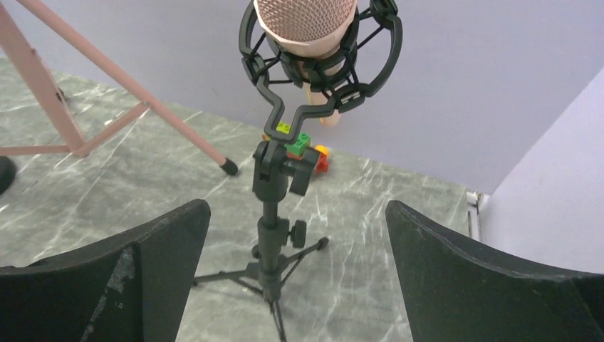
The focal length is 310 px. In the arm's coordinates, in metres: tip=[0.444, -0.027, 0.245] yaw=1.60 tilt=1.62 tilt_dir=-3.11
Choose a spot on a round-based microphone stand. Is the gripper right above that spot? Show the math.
Round-based microphone stand: at (278, 167)
Spot straight below the gripper: (280, 331)
Gap right in the picture ≈ -0.010 m
Gap up in the picture ≈ 0.033 m
Picture right, in the arm's axes = (cos(yaw), sin(yaw)) = (cos(1.60), sin(1.60)) = (-0.029, 1.000)
Picture up, in the arm's axes = (-sin(yaw), cos(yaw)) = (-1.000, -0.029)
Move = gap right × picture right + gap up × picture up = -0.010 × (-0.029, 1.000) + 0.033 × (-1.000, -0.029) = (-0.033, -0.011) m
New position = tip + move = (0.444, -0.027) + (-0.033, -0.011) = (0.411, -0.038) m
Distance to move = √((-0.033)² + (-0.011)²) = 0.035 m
Lined up (within 0.02 m)? 0.035 ≥ 0.02, so no
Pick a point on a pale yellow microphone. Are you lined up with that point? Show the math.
Pale yellow microphone: at (307, 24)
Spot straight below the gripper: (280, 331)
Gap right in the picture ≈ 0.000 m
Gap up in the picture ≈ 0.055 m
Picture right, in the arm's axes = (cos(yaw), sin(yaw)) = (cos(1.60), sin(1.60)) = (-0.029, 1.000)
Picture up, in the arm's axes = (-sin(yaw), cos(yaw)) = (-1.000, -0.029)
Move = gap right × picture right + gap up × picture up = 0.000 × (-0.029, 1.000) + 0.055 × (-1.000, -0.029) = (-0.055, -0.002) m
New position = tip + move = (0.444, -0.027) + (-0.055, -0.002) = (0.389, -0.029) m
Distance to move = √((-0.055)² + (-0.002)²) = 0.055 m
Lined up (within 0.02 m)? 0.055 ≥ 0.02, so no
